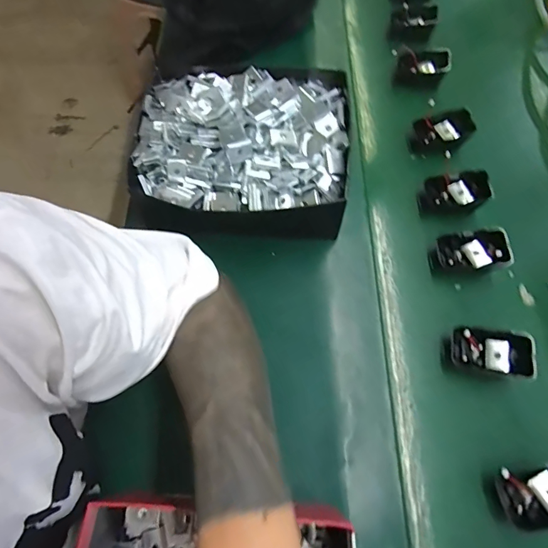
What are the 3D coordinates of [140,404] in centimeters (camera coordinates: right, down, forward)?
(-14.2, 13.7, 41.3)

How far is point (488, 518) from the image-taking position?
1.257ft

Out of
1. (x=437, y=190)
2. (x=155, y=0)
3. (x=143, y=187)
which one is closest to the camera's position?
(x=143, y=187)

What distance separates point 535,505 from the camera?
0.365 m

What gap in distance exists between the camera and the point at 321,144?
1.365 ft

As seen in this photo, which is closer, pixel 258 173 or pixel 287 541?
pixel 287 541

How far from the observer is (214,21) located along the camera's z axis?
53.3cm

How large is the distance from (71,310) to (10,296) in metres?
0.034

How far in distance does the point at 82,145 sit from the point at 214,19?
1.092 meters

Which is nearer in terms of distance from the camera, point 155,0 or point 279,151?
point 279,151

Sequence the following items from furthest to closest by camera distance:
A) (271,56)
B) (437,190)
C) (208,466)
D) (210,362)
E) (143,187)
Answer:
1. (271,56)
2. (437,190)
3. (143,187)
4. (210,362)
5. (208,466)

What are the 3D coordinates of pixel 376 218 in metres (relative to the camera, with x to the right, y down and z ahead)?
(0.125, -0.069, 0.480)

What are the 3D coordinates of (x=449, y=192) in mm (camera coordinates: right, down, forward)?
(214, -102, 485)

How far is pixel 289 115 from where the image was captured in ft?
1.408

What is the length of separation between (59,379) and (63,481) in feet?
0.207

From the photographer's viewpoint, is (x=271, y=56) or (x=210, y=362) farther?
(x=271, y=56)

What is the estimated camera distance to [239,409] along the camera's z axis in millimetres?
264

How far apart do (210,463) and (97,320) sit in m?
0.111

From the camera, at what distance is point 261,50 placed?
574mm

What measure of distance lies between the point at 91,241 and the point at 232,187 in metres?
0.192

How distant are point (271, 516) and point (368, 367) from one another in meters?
0.215

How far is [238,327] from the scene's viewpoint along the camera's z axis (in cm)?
31.1

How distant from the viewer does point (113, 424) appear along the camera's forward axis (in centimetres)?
40.2
